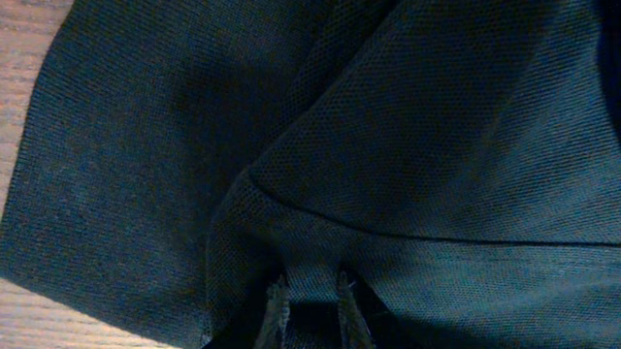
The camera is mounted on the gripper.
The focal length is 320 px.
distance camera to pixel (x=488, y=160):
9 cm
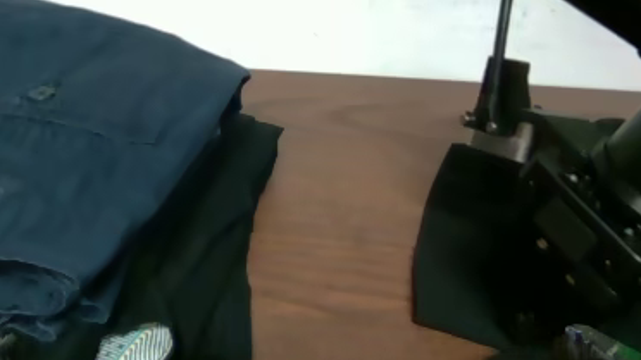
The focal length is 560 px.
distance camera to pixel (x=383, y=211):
41 cm
